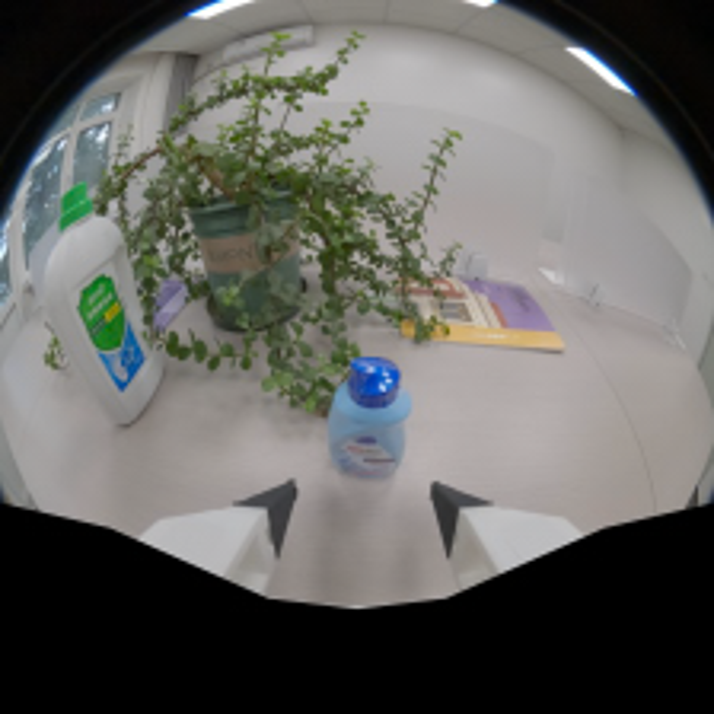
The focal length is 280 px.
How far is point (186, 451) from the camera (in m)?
0.213
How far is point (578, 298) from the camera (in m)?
0.499
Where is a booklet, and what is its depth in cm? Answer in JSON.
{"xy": [473, 310], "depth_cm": 38.9}
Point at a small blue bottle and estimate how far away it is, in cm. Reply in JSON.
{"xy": [368, 415], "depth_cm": 14.7}
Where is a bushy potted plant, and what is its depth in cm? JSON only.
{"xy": [262, 199], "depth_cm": 22.3}
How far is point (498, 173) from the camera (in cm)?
34.0
